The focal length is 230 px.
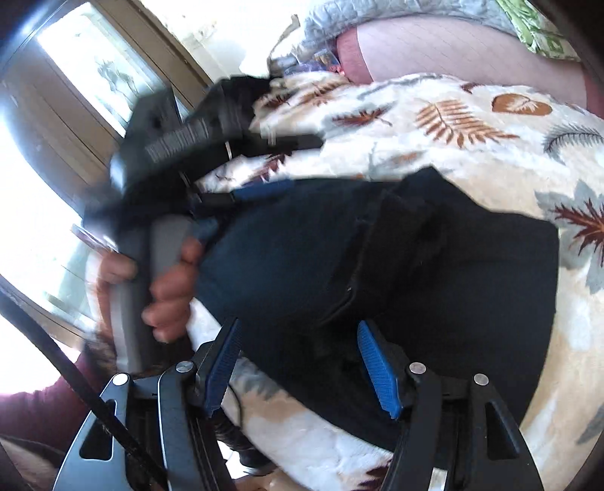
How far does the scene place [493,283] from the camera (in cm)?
11.5

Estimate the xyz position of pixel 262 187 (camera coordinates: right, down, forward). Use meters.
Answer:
(-0.034, -0.069, 0.212)

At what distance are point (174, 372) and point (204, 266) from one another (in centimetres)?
19.6

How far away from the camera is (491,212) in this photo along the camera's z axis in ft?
0.443

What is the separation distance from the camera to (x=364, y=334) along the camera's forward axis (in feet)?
0.351

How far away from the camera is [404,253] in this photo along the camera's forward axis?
127mm

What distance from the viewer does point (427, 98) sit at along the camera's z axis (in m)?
0.277

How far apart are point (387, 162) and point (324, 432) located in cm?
26.7

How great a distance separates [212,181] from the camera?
40.4cm

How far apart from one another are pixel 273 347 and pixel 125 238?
5.10 inches

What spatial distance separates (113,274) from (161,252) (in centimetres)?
3.7

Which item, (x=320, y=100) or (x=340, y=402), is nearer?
(x=340, y=402)

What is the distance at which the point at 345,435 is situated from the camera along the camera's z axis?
0.376ft

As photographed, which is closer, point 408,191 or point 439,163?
point 408,191

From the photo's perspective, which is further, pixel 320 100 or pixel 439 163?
pixel 320 100

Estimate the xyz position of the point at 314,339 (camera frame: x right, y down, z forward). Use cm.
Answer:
(1.1, 5.4, 15.0)

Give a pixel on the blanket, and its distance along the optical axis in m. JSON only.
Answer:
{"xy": [472, 125], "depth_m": 0.200}

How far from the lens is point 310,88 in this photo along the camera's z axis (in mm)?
507
